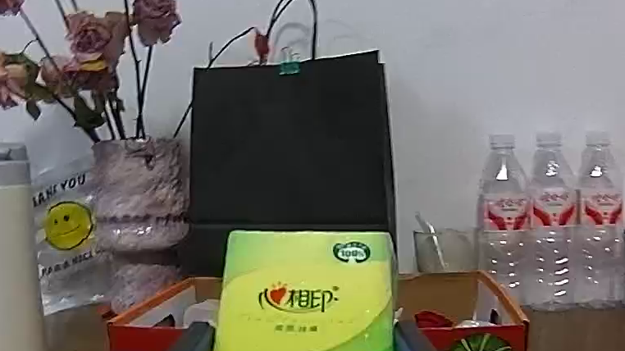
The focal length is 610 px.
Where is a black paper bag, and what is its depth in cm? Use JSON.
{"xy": [289, 143], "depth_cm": 73.2}
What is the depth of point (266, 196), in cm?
73.6
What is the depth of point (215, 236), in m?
0.75
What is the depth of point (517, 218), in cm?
71.6
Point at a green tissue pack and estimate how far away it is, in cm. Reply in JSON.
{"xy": [307, 312], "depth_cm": 13.6}
